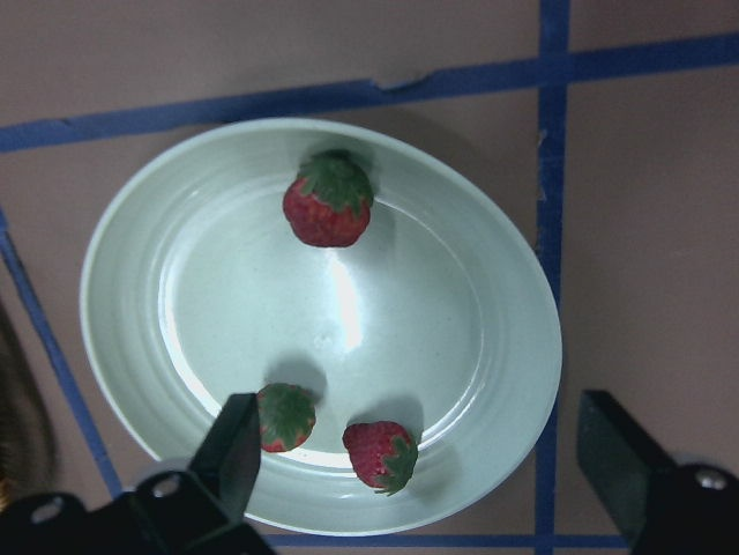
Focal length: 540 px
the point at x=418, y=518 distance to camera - 10.1 in.
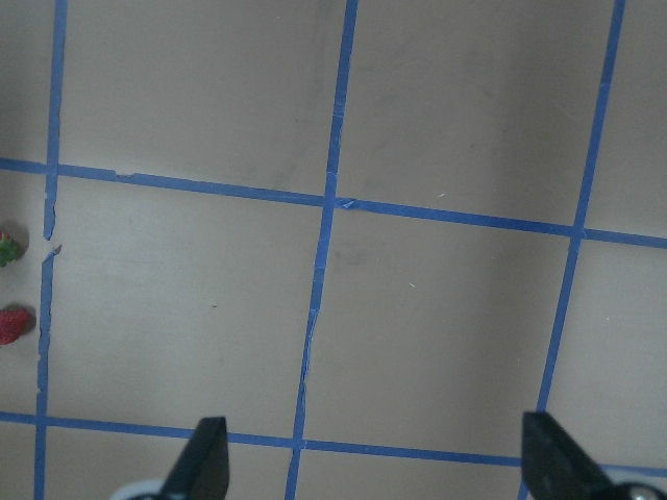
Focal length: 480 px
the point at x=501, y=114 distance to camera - 17.2 in.
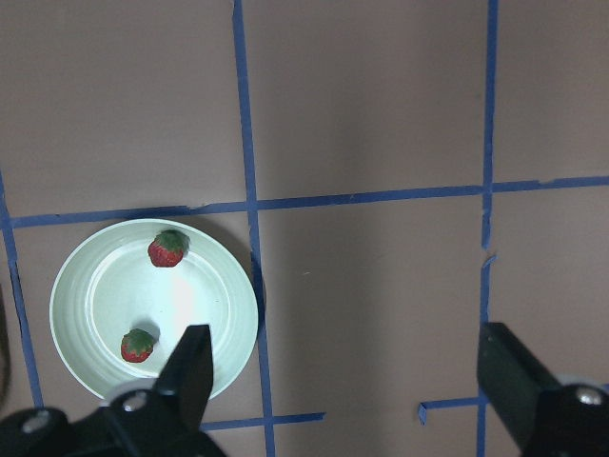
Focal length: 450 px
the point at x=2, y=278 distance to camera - 17.3 in.
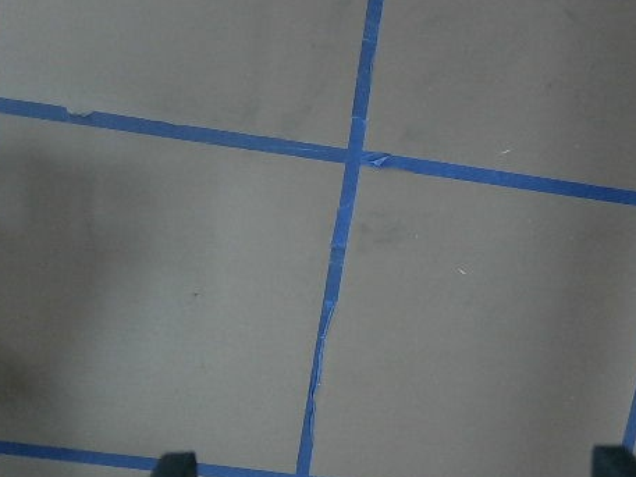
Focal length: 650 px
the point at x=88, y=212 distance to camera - 17.2 in.
